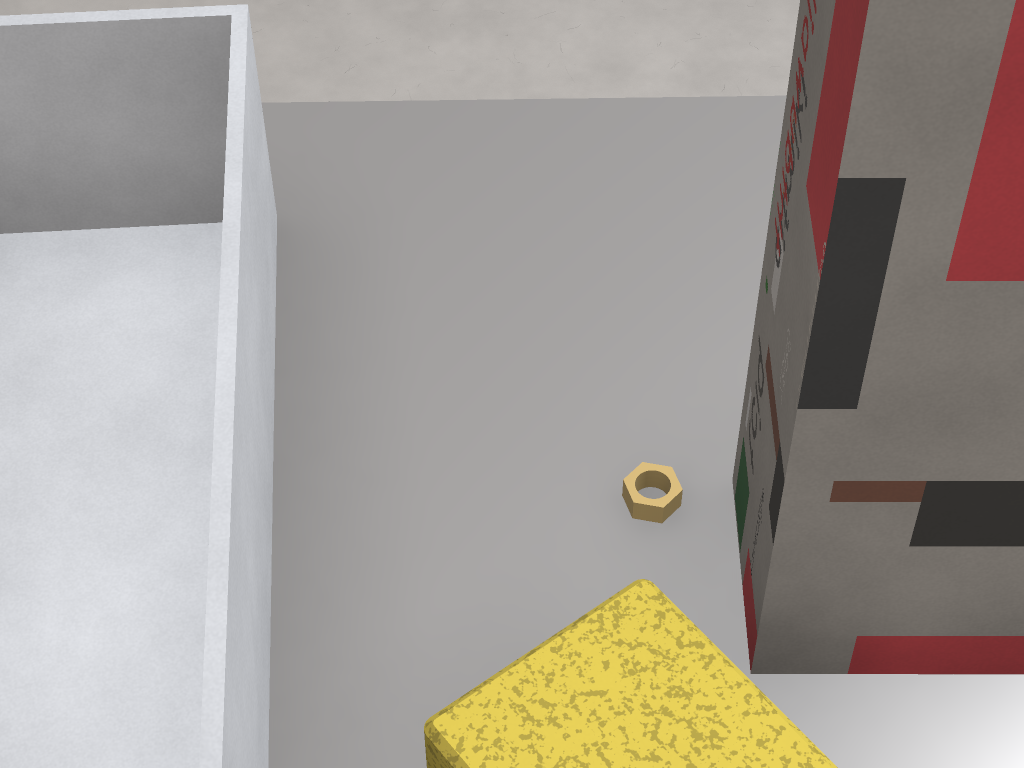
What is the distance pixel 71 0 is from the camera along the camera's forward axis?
1823 millimetres

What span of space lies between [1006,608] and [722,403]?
10.2 centimetres

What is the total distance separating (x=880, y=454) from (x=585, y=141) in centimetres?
20.7

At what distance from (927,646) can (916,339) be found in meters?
0.105

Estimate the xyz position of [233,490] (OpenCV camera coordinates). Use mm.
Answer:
(-56, 21, 376)

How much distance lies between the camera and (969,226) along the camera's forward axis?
321 mm

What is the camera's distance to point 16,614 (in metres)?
0.439

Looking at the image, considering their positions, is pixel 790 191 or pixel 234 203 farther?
pixel 234 203

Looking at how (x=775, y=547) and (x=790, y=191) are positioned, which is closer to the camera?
(x=790, y=191)

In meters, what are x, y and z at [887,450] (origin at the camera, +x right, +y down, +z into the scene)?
(0.074, 0.013, 0.367)

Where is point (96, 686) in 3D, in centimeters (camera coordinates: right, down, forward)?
(-9.5, 6.9, 42.6)

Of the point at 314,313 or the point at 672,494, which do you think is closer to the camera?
the point at 672,494

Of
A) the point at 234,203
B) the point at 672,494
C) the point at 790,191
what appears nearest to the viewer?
the point at 790,191

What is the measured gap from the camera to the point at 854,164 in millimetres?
310

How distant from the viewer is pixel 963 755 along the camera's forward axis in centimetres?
41.7

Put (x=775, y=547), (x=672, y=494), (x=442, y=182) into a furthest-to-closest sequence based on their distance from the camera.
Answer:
(x=442, y=182) → (x=672, y=494) → (x=775, y=547)

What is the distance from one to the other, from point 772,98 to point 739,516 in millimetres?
163

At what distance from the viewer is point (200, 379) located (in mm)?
486

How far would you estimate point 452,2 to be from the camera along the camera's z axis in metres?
1.819

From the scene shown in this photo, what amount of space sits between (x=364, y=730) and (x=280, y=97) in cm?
136.3

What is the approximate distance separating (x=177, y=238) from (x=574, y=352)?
4.60 inches

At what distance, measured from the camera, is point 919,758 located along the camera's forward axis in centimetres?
41.7

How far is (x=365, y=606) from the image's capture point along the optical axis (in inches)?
17.46
